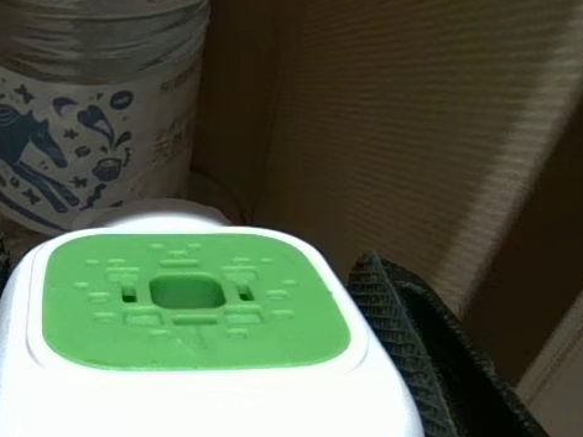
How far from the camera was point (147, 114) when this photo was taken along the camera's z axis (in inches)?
8.47

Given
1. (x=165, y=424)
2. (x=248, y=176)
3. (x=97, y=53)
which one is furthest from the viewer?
(x=248, y=176)

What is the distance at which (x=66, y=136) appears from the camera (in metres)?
0.212

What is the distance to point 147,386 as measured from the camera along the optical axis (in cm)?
7.1

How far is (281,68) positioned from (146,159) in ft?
0.186

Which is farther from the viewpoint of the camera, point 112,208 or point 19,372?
point 112,208

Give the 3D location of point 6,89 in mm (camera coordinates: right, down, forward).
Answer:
(-75, -35, 206)

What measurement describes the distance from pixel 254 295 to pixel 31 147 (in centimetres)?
15.0

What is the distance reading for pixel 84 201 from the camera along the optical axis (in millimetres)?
226

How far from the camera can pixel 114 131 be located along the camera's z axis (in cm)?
21.3

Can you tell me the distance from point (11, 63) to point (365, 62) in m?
0.088

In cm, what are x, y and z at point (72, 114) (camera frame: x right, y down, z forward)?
(-5.7, -2.8, 20.7)

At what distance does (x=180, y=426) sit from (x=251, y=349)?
11mm

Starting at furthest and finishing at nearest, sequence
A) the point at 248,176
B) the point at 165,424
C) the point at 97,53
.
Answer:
the point at 248,176
the point at 97,53
the point at 165,424

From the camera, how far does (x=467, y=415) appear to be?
8.9 cm

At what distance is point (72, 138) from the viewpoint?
212mm

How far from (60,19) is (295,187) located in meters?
0.092

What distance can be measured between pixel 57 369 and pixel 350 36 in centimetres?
15.6

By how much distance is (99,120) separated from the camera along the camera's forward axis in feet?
0.687

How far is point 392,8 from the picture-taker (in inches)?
7.48

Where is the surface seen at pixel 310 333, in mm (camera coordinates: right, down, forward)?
(2, 11, 81)

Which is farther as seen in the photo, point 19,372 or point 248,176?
point 248,176

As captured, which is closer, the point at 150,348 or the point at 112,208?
the point at 150,348
